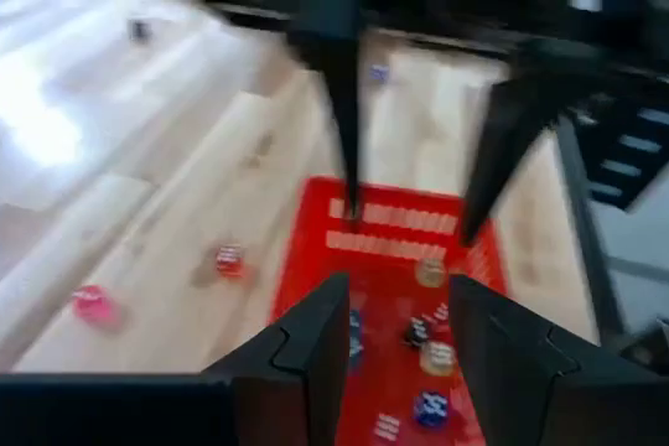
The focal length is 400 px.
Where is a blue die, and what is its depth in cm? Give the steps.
Position in the image: (429, 403)
Edge pixels: (414, 409), (447, 409)
Size in pixels = 447 - 414 = 33 px
Physical size ~ 1.7 cm
Depth = focal length * physical size / size in pixels = 400 * 1.7 / 33 = 20.6 cm
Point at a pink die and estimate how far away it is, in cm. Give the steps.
Position in the image: (93, 304)
Edge pixels: (95, 285), (95, 325)
Size in pixels = 325 - 285 = 40 px
Physical size ~ 2.2 cm
Depth = focal length * physical size / size in pixels = 400 * 2.2 / 40 = 22.0 cm
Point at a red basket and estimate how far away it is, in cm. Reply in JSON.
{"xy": [404, 231], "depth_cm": 25.8}
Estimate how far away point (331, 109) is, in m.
0.15
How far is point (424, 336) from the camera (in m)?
0.23
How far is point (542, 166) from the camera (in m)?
0.38
